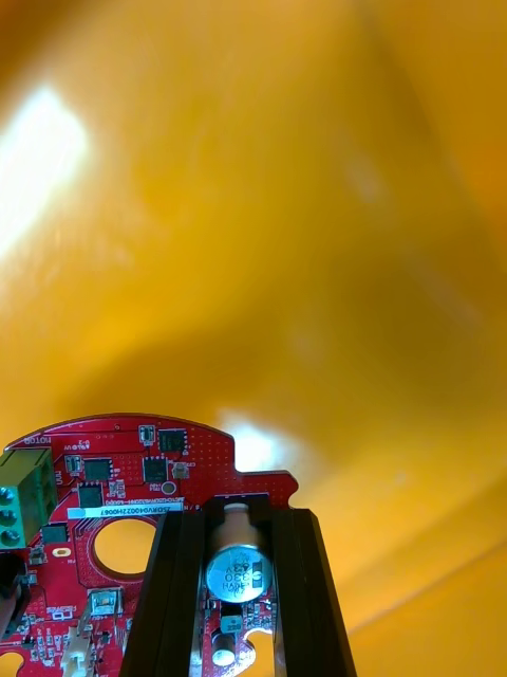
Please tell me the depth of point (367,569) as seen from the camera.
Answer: Depth: 18.9 cm.
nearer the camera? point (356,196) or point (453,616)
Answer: Point (356,196) is nearer the lens.
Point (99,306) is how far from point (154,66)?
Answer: Somewhere around 6.4 cm.
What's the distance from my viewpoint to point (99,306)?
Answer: Depth: 12.1 cm.
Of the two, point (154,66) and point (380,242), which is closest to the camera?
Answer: It's point (154,66).
